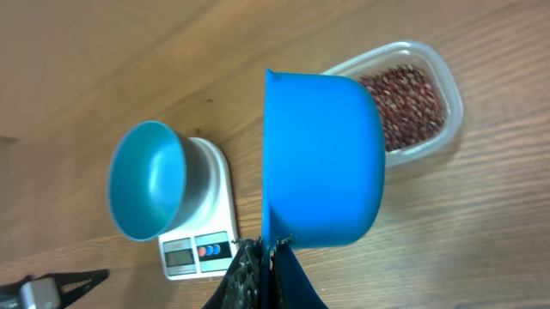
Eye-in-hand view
Weighing pixel (443, 215) against pixel (127, 27) for camera distance, the nearer is pixel (443, 215).
The segment joining pixel (127, 27) and pixel (443, 215) has a length of 62 centimetres.
In the depth comparison of pixel (507, 200) and pixel (81, 137), the closer one is pixel (507, 200).
Measured in 3D, the distance from pixel (81, 137) to pixel (354, 252) is 69 centimetres.
Pixel (148, 260) is at a depth of 50 centimetres.
The range from the camera to pixel (472, 278) is 27 centimetres.
